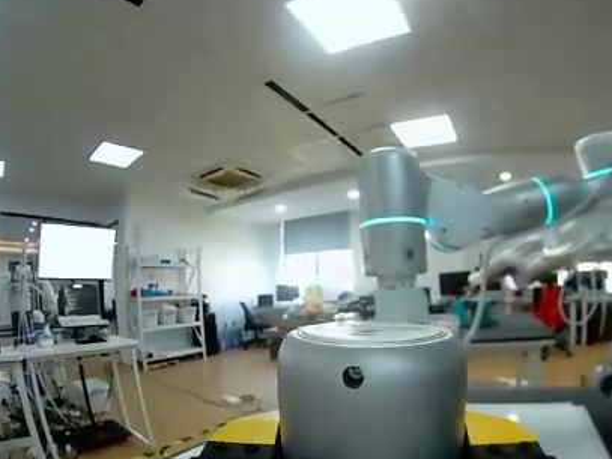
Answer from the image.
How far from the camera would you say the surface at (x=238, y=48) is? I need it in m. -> About 1.983 m from the camera.
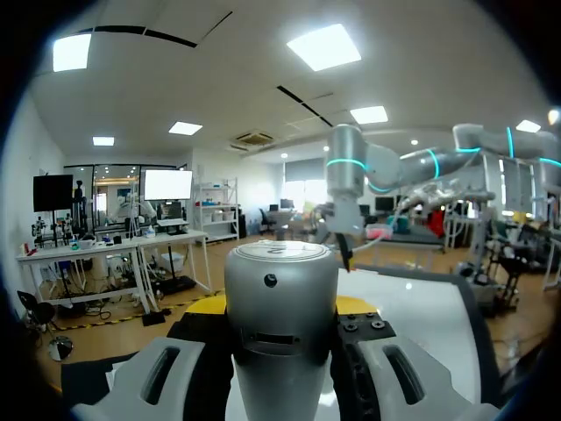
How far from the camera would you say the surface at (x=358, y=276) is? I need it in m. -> About 0.682 m from the camera.
